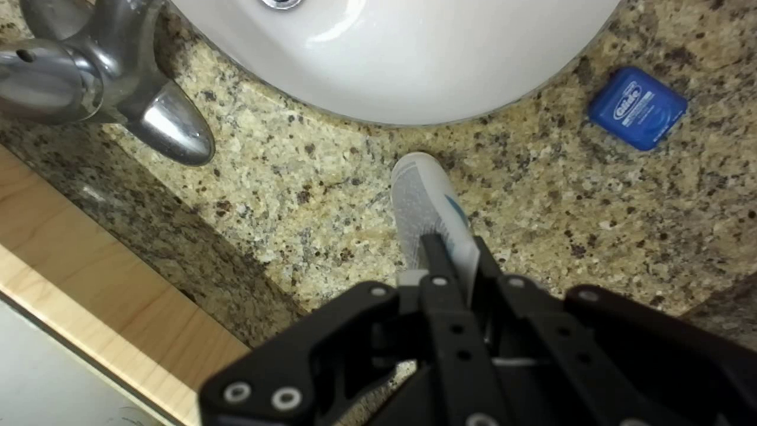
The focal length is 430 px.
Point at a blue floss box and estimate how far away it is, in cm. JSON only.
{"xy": [637, 108], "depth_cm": 28.4}
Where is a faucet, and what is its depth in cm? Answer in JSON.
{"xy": [80, 73], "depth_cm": 24.8}
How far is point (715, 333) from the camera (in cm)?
33.2
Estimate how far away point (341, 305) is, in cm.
11.2
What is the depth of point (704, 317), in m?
0.349
